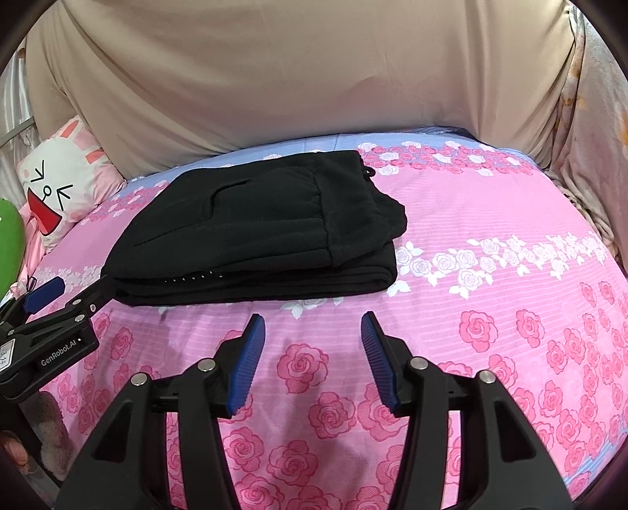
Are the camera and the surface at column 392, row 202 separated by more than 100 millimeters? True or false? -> true
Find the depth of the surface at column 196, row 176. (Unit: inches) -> about 12 inches
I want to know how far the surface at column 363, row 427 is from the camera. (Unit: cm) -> about 12 centimeters
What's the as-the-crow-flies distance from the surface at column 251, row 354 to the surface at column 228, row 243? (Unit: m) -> about 0.10 meters
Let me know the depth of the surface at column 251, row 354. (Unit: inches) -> about 4 inches
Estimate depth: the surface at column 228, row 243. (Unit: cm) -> about 18 centimeters
